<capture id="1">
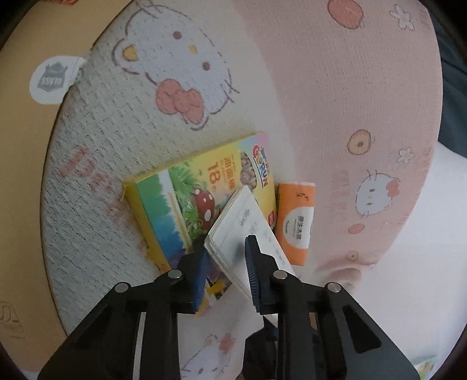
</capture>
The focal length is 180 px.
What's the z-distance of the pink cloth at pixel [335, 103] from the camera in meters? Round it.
about 0.26 meters
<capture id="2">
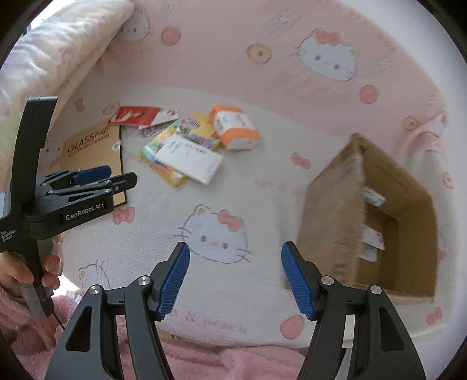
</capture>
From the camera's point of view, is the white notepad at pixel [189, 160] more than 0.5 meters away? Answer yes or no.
no
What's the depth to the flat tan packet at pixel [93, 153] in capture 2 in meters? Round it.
about 0.35 meters
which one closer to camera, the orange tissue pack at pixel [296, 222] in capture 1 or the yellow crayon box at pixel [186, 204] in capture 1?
the yellow crayon box
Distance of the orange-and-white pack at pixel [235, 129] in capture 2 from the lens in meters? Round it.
about 0.36 meters
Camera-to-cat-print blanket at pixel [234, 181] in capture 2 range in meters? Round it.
about 0.39 meters
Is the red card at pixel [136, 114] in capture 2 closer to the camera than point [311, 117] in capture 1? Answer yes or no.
no
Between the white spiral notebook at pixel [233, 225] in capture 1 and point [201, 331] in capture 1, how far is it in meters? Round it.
about 0.13 meters
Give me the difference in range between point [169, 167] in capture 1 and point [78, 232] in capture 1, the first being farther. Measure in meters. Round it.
about 0.03 meters
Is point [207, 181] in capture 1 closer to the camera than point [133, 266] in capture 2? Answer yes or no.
yes
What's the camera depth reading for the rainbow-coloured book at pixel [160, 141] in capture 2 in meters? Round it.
about 0.39 meters
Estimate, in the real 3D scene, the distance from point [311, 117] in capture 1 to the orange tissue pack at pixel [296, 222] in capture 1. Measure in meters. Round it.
about 0.21 meters
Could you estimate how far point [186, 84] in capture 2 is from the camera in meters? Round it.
about 0.48 meters
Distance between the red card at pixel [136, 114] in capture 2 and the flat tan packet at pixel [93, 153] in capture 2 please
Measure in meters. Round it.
about 0.16 meters
